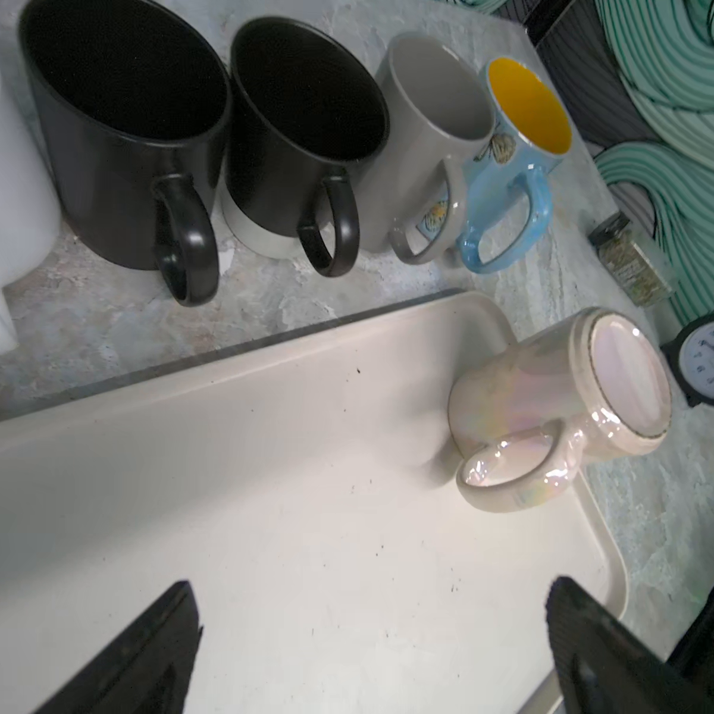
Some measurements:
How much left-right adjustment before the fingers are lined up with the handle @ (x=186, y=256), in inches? 3.3in left.
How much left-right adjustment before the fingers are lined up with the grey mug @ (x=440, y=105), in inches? 2.1in right.
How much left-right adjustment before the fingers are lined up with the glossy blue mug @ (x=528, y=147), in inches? 4.3in right.
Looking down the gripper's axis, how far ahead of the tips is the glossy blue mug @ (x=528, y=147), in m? Around 0.242m.
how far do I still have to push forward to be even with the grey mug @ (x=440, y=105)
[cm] Around 26.8cm.
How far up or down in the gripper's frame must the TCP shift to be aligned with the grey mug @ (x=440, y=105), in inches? 4.6in up.
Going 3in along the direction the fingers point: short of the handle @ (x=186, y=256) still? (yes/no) Yes.
